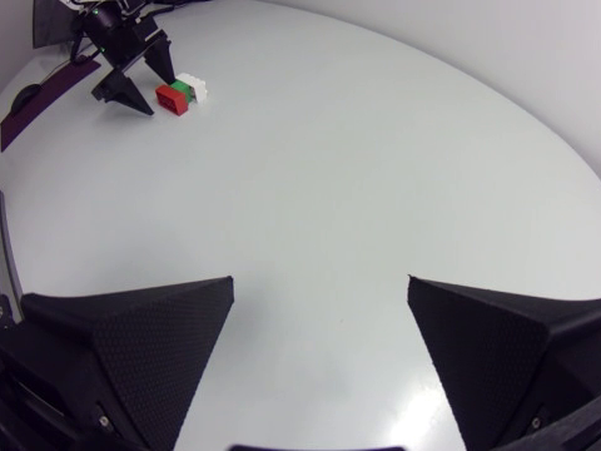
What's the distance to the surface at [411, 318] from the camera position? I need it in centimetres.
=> 24.5 centimetres
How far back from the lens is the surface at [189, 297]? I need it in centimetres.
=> 8.2 centimetres
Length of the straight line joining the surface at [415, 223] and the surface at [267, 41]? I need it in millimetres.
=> 494 millimetres
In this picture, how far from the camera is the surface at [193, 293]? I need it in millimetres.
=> 84 millimetres
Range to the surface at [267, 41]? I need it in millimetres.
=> 521 millimetres
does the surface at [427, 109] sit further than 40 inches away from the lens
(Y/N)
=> N
